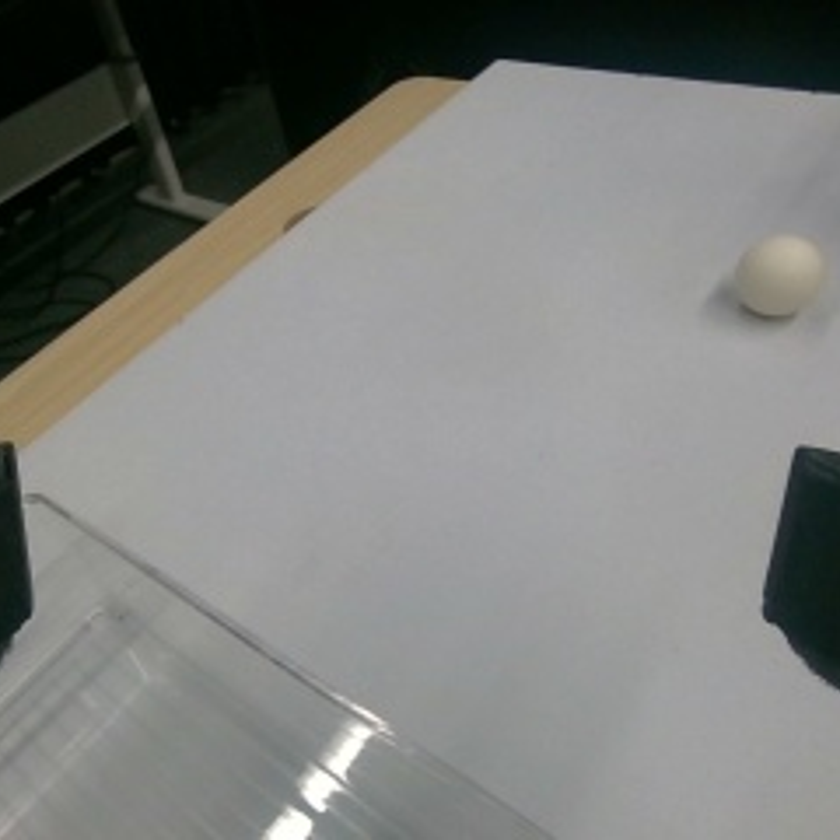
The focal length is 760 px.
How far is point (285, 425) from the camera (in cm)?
40.0
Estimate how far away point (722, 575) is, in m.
0.29
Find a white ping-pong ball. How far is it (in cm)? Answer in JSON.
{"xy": [778, 271], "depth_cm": 36.1}
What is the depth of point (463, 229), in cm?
49.7
